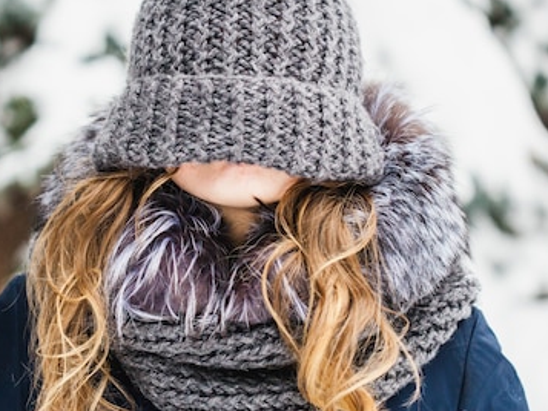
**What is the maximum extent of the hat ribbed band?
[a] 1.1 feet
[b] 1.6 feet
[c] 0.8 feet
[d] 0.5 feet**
c

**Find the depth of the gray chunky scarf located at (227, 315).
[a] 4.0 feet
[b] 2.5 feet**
a

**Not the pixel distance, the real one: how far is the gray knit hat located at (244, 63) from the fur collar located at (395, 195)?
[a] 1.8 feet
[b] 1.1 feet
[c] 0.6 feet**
c

